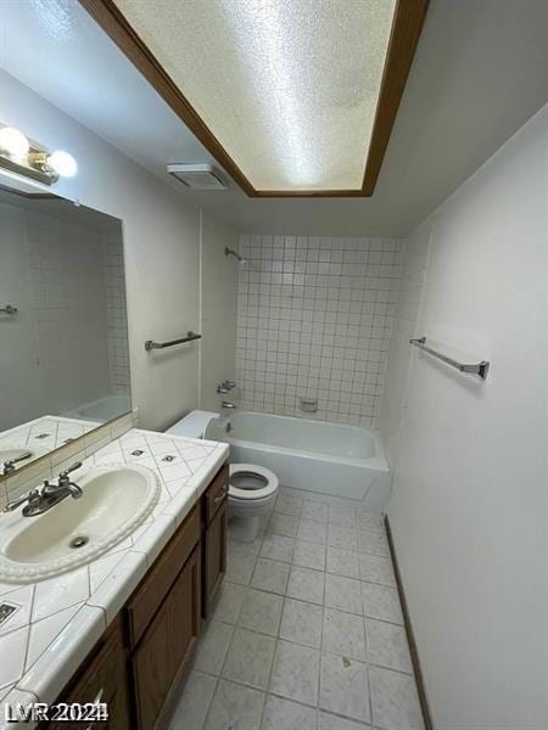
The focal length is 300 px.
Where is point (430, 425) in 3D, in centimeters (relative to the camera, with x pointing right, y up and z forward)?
(79, -30, 149)

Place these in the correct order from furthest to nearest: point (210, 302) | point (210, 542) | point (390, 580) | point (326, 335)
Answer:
point (326, 335) → point (210, 302) → point (390, 580) → point (210, 542)

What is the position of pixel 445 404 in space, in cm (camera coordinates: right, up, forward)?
(77, -18, 134)

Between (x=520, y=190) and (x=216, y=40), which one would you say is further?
(x=520, y=190)

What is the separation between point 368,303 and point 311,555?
6.95ft

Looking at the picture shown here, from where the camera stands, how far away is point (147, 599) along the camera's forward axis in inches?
32.6

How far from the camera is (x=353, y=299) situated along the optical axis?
9.25ft

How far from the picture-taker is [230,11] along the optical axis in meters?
0.70

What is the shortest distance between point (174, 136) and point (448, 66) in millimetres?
914

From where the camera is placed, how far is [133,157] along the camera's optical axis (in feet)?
4.47

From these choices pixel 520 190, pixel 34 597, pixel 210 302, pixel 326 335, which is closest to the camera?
pixel 34 597

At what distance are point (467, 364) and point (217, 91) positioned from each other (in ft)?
4.25

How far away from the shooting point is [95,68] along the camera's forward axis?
0.82 metres

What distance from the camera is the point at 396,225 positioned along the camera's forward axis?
88.1 inches

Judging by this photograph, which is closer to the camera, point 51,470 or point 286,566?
point 51,470

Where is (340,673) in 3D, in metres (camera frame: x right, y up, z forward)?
(0.29, -1.33, 1.28)

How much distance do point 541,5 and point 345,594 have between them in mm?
2247

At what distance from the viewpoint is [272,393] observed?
3174 millimetres

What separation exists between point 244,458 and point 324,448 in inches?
37.1

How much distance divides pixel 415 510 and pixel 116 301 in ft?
6.06

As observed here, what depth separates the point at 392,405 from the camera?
240cm

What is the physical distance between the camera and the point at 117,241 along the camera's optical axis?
4.48 feet

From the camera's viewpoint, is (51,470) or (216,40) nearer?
(216,40)
